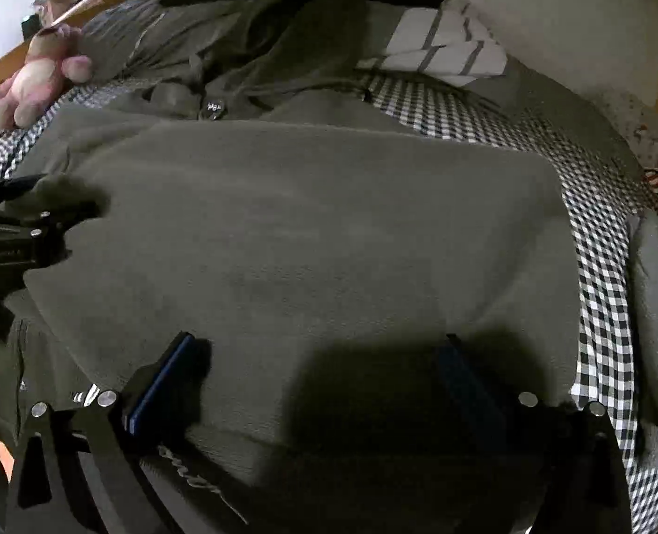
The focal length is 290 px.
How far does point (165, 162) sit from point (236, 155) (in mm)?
47

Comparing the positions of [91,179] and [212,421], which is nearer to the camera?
[212,421]

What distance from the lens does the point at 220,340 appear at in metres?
0.106

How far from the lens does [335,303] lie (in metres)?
0.115

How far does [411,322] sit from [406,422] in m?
0.041

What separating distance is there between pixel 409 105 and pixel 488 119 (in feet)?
0.451

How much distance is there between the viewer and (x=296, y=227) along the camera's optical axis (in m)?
0.130

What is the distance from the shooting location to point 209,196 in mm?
137

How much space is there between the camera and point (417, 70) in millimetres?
340

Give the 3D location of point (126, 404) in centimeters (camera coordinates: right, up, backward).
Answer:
(-6.0, -4.2, -6.3)

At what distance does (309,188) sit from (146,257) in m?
0.090

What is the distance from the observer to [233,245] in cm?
12.6

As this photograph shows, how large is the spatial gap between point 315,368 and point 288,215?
0.070 meters

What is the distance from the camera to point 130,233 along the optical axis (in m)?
0.129

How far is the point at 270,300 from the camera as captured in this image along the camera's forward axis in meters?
0.115

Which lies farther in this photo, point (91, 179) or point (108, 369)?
point (91, 179)

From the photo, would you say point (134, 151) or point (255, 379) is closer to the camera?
point (255, 379)

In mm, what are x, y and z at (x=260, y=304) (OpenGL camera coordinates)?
(-28, -15, -114)

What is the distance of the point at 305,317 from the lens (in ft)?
0.367

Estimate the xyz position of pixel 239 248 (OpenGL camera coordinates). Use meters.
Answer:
(-0.040, 0.008, -0.125)

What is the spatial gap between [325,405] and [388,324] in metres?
0.040
